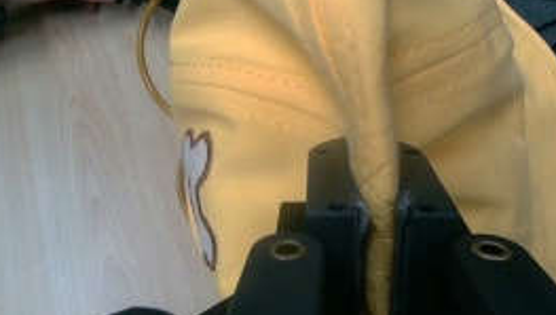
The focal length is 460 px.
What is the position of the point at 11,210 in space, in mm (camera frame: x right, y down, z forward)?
(-229, 46, 415)

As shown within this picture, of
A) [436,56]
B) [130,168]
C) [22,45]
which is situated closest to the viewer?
[436,56]

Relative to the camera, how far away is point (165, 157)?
0.44 meters

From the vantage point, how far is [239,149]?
5.38 inches

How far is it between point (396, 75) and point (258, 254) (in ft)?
0.22

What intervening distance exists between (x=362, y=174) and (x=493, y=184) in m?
0.07

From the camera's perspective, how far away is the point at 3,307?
37.4cm

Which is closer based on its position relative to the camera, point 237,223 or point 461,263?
point 461,263

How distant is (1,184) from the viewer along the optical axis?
427 millimetres

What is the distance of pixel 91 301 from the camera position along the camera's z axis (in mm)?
376

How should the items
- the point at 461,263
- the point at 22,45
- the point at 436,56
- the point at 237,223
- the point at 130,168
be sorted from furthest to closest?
the point at 22,45 > the point at 130,168 > the point at 237,223 > the point at 436,56 > the point at 461,263

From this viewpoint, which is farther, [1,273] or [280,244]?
[1,273]

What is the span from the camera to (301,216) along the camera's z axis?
91mm

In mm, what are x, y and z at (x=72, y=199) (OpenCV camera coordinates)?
(-180, 38, 421)

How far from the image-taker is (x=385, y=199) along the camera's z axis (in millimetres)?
87

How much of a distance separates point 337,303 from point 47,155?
425 mm

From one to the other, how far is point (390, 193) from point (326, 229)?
0.055ft

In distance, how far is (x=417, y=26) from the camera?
0.11m

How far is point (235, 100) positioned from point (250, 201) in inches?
1.20

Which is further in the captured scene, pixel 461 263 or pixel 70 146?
pixel 70 146

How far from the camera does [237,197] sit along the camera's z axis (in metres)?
0.14

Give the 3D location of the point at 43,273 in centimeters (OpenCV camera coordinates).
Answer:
(-19.0, 9.5, 38.7)
